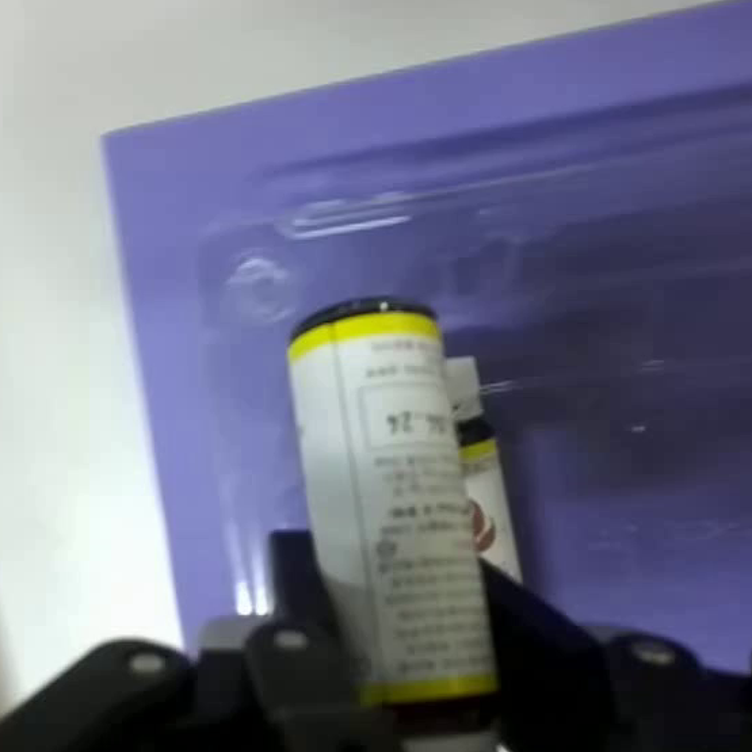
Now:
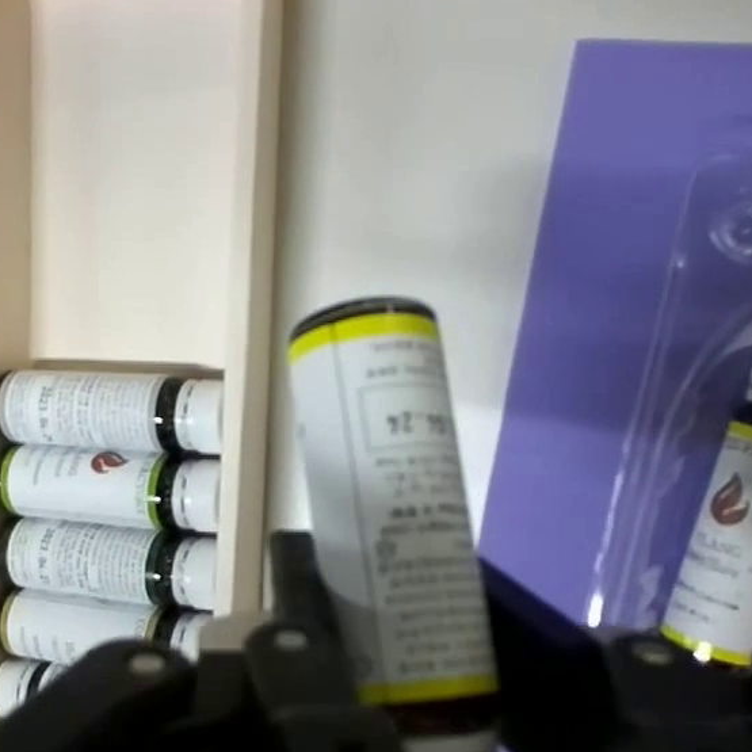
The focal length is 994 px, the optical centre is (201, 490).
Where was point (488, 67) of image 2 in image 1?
[30, 175]
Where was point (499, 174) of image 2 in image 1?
[76, 274]
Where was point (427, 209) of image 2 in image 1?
[22, 325]
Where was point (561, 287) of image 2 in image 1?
[169, 367]
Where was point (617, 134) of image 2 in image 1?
[167, 209]
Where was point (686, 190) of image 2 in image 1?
[246, 245]
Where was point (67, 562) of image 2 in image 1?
out of view
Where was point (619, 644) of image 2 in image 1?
on the gripper
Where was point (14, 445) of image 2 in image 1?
out of view
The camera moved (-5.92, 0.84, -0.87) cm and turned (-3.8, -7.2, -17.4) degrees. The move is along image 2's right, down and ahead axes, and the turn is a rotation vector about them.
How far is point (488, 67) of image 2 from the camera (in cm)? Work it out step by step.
In image 1: (30, 175)
Lens distortion: small
Corrected for the turn = (30, 175) rotated by (3.8, 7.2, 17.4) degrees = (265, 86)
Disparity in x = 265 - 488 = -223 px
Pixels from centre = 265 - 201 = 64 px
Depth = (focal length * move right - pixels from centre * move ahead) / disparity = (994 * (-5.92) - 64 * (-0.87)) / (-223) = (-5884.48 - (-55.68)) / (-223) = -5828.8 / (-223) = 26.1 cm
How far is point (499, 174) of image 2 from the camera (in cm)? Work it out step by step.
In image 1: (76, 274)
Lens distortion: small
Corrected for the turn = (76, 274) rotated by (3.8, 7.2, 17.4) degrees = (280, 197)
Disparity in x = 280 - 499 = -219 px
Pixels from centre = 280 - 201 = 79 px
Depth = (focal length * move right - pixels from centre * move ahead) / disparity = (994 * (-5.92) - 79 * (-0.87)) / (-219) = (-5884.48 - (-68.73)) / (-219) = -5815.75 / (-219) = 26.6 cm
